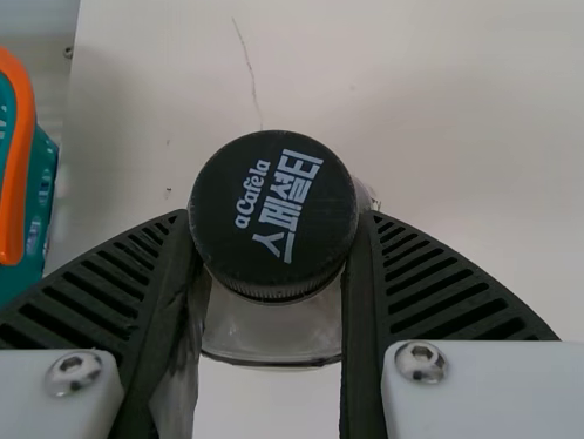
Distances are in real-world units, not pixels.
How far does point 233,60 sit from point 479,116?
0.521 feet

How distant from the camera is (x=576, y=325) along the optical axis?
0.254 m

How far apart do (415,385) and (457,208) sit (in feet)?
0.723

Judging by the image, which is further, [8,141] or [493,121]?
[493,121]

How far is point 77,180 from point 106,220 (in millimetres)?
31

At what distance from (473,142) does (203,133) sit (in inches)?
6.52

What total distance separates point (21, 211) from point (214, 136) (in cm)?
10.9

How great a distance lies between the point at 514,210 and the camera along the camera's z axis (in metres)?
0.267

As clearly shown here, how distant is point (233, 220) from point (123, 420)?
47 mm

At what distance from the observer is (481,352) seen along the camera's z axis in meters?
0.069

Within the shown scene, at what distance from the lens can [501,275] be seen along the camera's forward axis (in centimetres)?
26.0

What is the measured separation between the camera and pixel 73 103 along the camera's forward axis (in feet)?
0.922

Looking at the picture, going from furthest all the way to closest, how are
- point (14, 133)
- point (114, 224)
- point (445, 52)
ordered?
point (445, 52), point (114, 224), point (14, 133)

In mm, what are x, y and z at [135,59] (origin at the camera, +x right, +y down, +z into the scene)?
(-100, -102, 287)

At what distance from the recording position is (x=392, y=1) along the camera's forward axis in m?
0.295

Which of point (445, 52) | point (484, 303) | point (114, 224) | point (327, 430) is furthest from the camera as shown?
point (445, 52)

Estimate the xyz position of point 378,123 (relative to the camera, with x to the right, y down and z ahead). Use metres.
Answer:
(0.053, -0.059, 0.278)

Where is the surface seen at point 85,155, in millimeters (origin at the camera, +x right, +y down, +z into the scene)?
(-124, -38, 275)

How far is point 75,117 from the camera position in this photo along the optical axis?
27.9cm

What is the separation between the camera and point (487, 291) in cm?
8.8

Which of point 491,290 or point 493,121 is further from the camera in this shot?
point 493,121

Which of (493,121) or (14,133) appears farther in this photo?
(493,121)

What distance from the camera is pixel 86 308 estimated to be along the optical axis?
8.9cm
